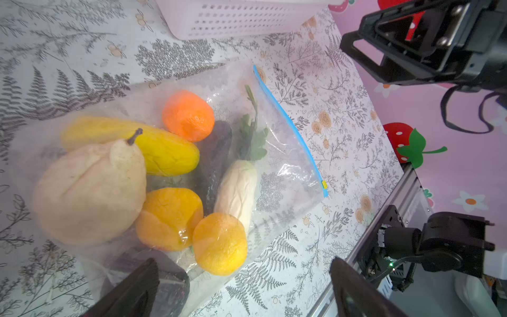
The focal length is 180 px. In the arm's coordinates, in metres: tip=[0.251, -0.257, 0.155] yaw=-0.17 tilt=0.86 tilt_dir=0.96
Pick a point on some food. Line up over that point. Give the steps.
Food: pixel (171, 213)
Spot straight below the gripper: (207, 251)
Gap right in the picture ≈ -0.031 m
Gap up in the picture ≈ 0.030 m
Picture right, in the arm's axes = (cos(yaw), sin(yaw)) = (cos(-0.17), sin(-0.17)) = (0.986, -0.169)
Picture up, in the arm's axes = (-sin(yaw), cos(yaw)) = (0.169, 0.986)
Move = gap right × picture right + gap up × picture up = -0.031 × (0.986, -0.169) + 0.030 × (0.169, 0.986) = (-0.025, 0.035) m
Goal = tip + move = (0.251, -0.257) + (-0.025, 0.035) = (0.226, -0.222) m
Distance to move = √((-0.025)² + 0.035²) = 0.043 m
Lined up to begin with (within 0.02 m)? 0.043 ≥ 0.02, so no
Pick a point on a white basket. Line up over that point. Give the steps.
White basket: pixel (198, 19)
Spot straight below the gripper: (207, 251)
Gap right in the picture ≈ -0.024 m
Gap up in the picture ≈ 0.257 m
Picture right, in the arm's axes = (cos(yaw), sin(yaw)) = (cos(-0.17), sin(-0.17)) = (0.986, -0.169)
Picture up, in the arm's axes = (-sin(yaw), cos(yaw)) = (0.169, 0.986)
Move = gap right × picture right + gap up × picture up = -0.024 × (0.986, -0.169) + 0.257 × (0.169, 0.986) = (0.020, 0.257) m
Goal = tip + move = (0.251, -0.257) + (0.020, 0.257) = (0.271, 0.000) m
Distance to move = √(0.020² + 0.257²) = 0.258 m
Lined up to begin with (within 0.02 m)? 0.258 ≥ 0.02, so no
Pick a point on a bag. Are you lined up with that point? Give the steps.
Bag: pixel (291, 186)
Spot straight below the gripper: (207, 251)
Gap right in the picture ≈ 0.167 m
Gap up in the picture ≈ 0.078 m
Picture right, in the arm's axes = (cos(yaw), sin(yaw)) = (cos(-0.17), sin(-0.17)) = (0.986, -0.169)
Picture up, in the arm's axes = (-sin(yaw), cos(yaw)) = (0.169, 0.986)
Move = gap right × picture right + gap up × picture up = 0.167 × (0.986, -0.169) + 0.078 × (0.169, 0.986) = (0.178, 0.049) m
Goal = tip + move = (0.251, -0.257) + (0.178, 0.049) = (0.429, -0.208) m
Distance to move = √(0.178² + 0.049²) = 0.185 m
Lined up (within 0.02 m)? 0.185 ≥ 0.02, so no
